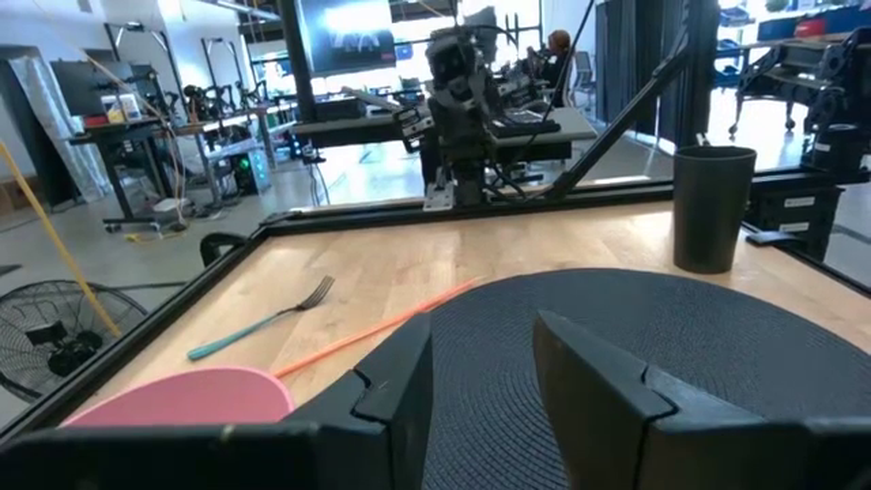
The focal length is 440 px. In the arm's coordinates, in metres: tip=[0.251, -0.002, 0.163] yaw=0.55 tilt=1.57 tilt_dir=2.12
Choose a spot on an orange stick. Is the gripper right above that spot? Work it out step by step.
Orange stick: at (455, 291)
Spot straight below the gripper: below the image
Error right in the image ≈ -0.011 m
Error up in the image ≈ 0.370 m
Image right, in the arm's axes = (cos(yaw), sin(yaw)) = (cos(0.55), sin(0.55)) = (0.853, 0.523)
Image up, in the arm's axes = (-sin(yaw), cos(yaw)) = (-0.523, 0.853)
Move = error right · image right + error up · image up = -0.011 · (0.853, 0.523) + 0.370 · (-0.523, 0.853) = (-0.203, 0.310) m
Target = tip + move = (0.251, -0.002) + (-0.203, 0.310) = (0.048, 0.308) m
Length of the move = √((-0.203)² + 0.310²) = 0.371 m
Lined up (within 0.02 m)? 0.371 ≥ 0.02, so no
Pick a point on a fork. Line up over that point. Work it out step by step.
Fork: at (204, 351)
Spot straight below the gripper: below the image
Error right in the image ≈ -0.267 m
Error up in the image ≈ 0.282 m
Image right, in the arm's axes = (cos(yaw), sin(yaw)) = (cos(0.55), sin(0.55)) = (0.853, 0.523)
Image up, in the arm's axes = (-sin(yaw), cos(yaw)) = (-0.523, 0.853)
Move = error right · image right + error up · image up = -0.267 · (0.853, 0.523) + 0.282 · (-0.523, 0.853) = (-0.375, 0.101) m
Target = tip + move = (0.251, -0.002) + (-0.375, 0.101) = (-0.124, 0.099) m
Length of the move = √((-0.375)² + 0.101²) = 0.388 m
Lined up to begin with (within 0.02 m)? 0.388 ≥ 0.02, so no
